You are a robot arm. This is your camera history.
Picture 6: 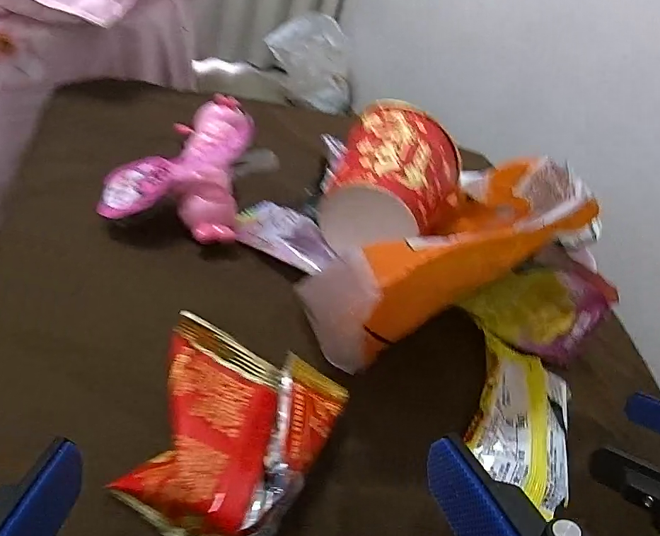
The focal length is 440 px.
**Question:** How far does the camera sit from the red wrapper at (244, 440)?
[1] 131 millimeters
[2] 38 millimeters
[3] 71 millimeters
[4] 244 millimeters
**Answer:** [1] 131 millimeters

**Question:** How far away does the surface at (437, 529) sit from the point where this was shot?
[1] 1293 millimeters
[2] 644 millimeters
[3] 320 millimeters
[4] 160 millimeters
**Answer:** [4] 160 millimeters

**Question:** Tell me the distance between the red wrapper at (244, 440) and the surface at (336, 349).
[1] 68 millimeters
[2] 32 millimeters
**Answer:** [1] 68 millimeters

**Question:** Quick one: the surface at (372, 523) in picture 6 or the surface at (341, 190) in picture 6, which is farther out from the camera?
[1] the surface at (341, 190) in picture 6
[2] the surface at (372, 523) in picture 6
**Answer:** [1] the surface at (341, 190) in picture 6

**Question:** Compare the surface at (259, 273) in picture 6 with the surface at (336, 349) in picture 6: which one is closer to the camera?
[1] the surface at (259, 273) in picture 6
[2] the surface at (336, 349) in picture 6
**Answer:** [2] the surface at (336, 349) in picture 6

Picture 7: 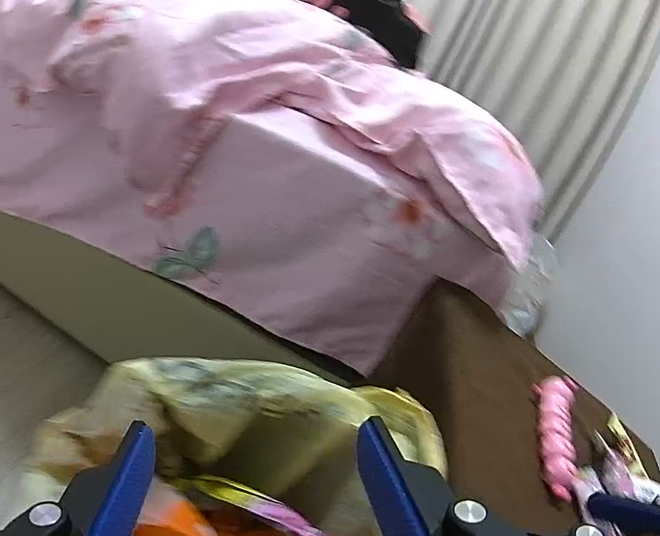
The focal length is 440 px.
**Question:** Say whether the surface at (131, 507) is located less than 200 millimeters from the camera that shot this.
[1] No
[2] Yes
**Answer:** [2] Yes

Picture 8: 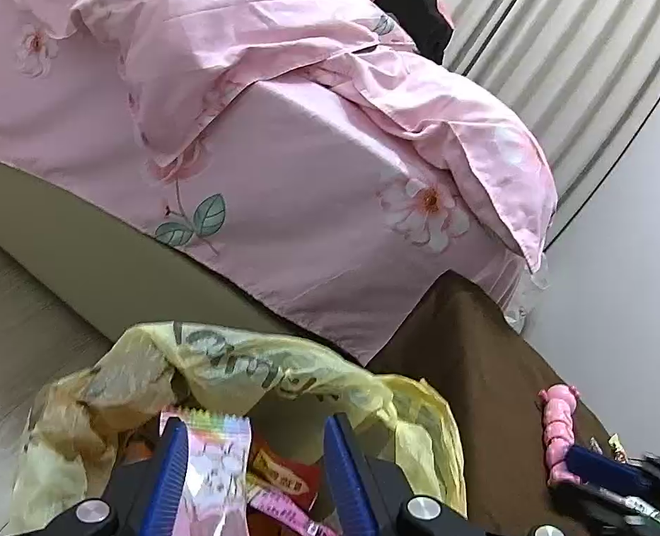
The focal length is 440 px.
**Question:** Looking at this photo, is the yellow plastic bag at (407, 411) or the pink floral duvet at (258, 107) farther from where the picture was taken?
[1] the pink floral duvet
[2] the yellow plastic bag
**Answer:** [1] the pink floral duvet

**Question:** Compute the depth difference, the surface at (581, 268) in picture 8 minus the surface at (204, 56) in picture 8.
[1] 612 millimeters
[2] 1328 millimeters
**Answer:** [2] 1328 millimeters

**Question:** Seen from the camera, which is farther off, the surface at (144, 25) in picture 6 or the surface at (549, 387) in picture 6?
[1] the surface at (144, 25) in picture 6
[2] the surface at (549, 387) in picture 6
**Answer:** [1] the surface at (144, 25) in picture 6

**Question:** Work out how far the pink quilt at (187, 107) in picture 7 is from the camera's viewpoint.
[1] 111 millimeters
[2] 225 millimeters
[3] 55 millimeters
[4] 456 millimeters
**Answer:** [4] 456 millimeters

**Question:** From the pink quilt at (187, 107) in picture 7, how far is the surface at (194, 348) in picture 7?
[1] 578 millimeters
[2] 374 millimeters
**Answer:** [2] 374 millimeters

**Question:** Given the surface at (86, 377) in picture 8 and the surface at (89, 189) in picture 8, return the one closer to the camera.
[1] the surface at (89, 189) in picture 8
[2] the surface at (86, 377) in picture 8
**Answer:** [2] the surface at (86, 377) in picture 8

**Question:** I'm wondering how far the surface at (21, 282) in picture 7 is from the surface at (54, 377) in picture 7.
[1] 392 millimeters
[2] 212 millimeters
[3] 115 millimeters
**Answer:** [2] 212 millimeters

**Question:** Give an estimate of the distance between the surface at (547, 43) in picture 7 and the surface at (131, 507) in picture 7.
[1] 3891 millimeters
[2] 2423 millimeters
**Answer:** [2] 2423 millimeters

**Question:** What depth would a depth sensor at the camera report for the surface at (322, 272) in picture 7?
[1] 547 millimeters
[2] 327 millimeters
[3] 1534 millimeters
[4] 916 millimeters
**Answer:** [1] 547 millimeters

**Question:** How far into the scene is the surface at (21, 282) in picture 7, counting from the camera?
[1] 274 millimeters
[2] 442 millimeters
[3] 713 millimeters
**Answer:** [3] 713 millimeters

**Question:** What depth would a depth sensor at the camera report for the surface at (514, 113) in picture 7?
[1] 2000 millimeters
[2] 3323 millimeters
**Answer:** [1] 2000 millimeters

